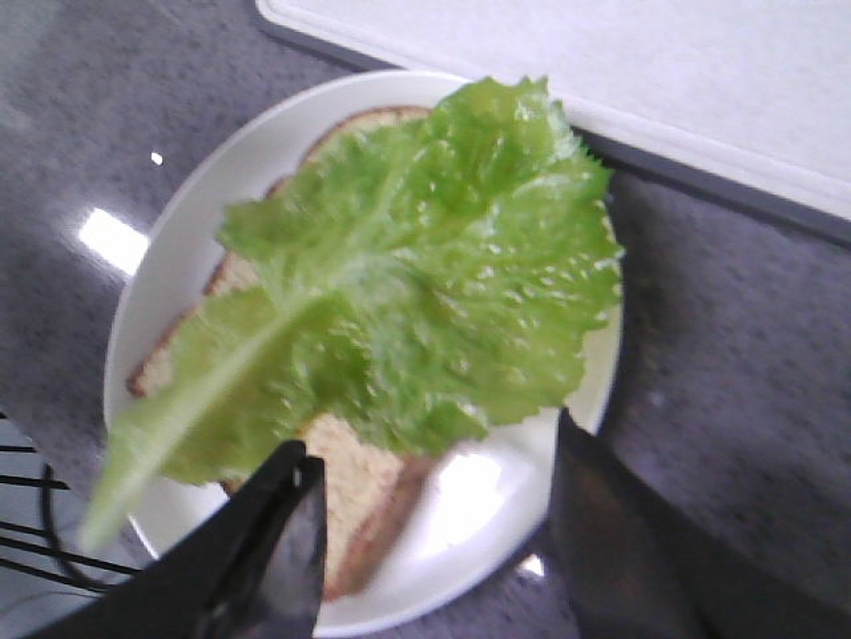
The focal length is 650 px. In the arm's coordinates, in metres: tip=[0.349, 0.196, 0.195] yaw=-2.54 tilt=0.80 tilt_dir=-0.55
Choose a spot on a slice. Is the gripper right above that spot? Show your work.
Slice: at (361, 494)
Going straight down, the gripper lands at: (531, 503)
Offset right in the picture ≈ -0.048 m
Offset up in the picture ≈ 0.004 m
Picture right, in the arm's axes = (cos(yaw), sin(yaw)) = (cos(-2.54), sin(-2.54)) = (-0.824, -0.566)
Picture up, in the arm's axes = (-sin(yaw), cos(yaw)) = (0.566, -0.824)
Move = offset right * picture right + offset up * picture up = -0.048 * (-0.824, -0.566) + 0.004 * (0.566, -0.824) = (0.042, 0.024) m
New position = tip + move = (0.349, 0.196) + (0.042, 0.024) = (0.391, 0.220) m
Length of the move = sqrt(0.042^2 + 0.024^2) = 0.048 m
Lined up (within 0.02 m)? 0.048 >= 0.02, so no
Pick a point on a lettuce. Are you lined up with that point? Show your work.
Lettuce: at (426, 280)
Going straight down, the gripper lands at: (531, 503)
Offset right in the picture ≈ -0.017 m
Offset up in the picture ≈ 0.055 m
Picture right, in the arm's axes = (cos(yaw), sin(yaw)) = (cos(-2.54), sin(-2.54)) = (-0.824, -0.566)
Picture up, in the arm's axes = (-sin(yaw), cos(yaw)) = (0.566, -0.824)
Move = offset right * picture right + offset up * picture up = -0.017 * (-0.824, -0.566) + 0.055 * (0.566, -0.824) = (0.045, -0.036) m
New position = tip + move = (0.349, 0.196) + (0.045, -0.036) = (0.394, 0.160) m
Length of the move = sqrt(0.045^2 + (-0.036)^2) = 0.058 m
Lined up (within 0.02 m)? 0.058 >= 0.02, so no
